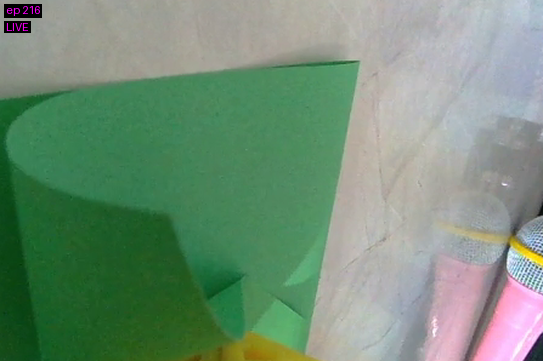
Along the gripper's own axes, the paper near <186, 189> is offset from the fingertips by 0.5 cm to the left, 3.9 cm up and 0.4 cm back.
